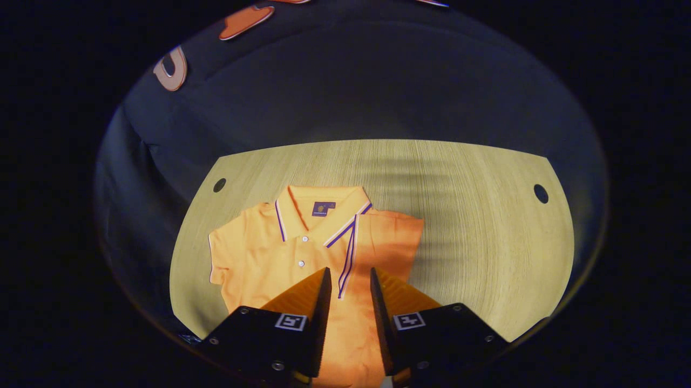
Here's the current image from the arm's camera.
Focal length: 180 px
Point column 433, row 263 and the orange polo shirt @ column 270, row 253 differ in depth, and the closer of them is point column 433, row 263.
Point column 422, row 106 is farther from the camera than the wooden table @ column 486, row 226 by 3.8 centimeters.
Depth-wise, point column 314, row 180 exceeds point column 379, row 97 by 8.4 centimeters.
